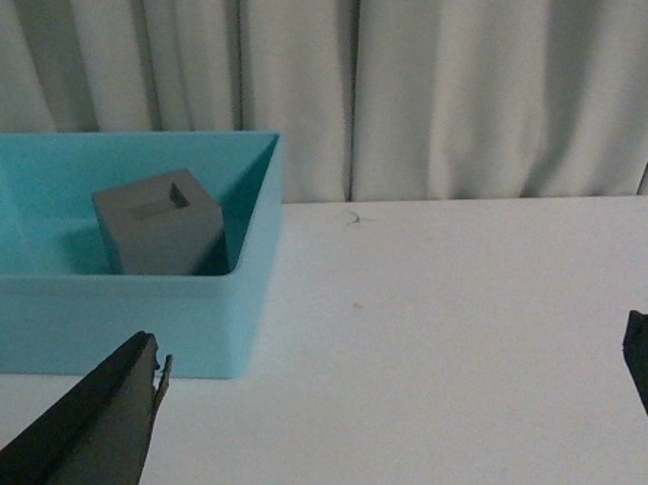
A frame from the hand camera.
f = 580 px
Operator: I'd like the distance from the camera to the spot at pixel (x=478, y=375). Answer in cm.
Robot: The spot at pixel (x=478, y=375) sits about 45.1 centimeters away.
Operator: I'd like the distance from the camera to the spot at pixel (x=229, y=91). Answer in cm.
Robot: The spot at pixel (x=229, y=91) sits about 57.7 centimeters away.
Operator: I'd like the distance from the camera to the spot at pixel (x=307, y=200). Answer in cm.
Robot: The spot at pixel (x=307, y=200) sits about 65.9 centimeters away.
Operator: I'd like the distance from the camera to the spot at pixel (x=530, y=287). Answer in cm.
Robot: The spot at pixel (x=530, y=287) sits about 53.4 centimeters away.
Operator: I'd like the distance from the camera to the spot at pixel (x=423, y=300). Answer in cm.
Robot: The spot at pixel (x=423, y=300) sits about 52.1 centimeters away.
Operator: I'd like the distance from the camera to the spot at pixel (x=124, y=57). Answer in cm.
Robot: The spot at pixel (x=124, y=57) sits about 54.9 centimeters away.
